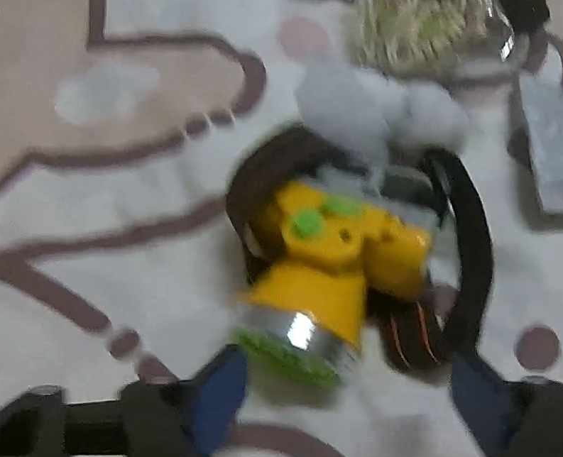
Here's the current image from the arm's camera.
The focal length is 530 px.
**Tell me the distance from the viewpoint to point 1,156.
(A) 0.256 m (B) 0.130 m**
A

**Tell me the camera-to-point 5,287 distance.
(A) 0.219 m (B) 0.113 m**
A

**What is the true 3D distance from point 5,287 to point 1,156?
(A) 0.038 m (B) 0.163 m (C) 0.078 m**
C

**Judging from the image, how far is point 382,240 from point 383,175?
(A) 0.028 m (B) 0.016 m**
A

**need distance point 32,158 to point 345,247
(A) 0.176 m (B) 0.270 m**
A

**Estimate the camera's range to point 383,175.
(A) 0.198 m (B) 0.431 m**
A

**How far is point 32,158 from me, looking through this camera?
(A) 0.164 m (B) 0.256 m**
B

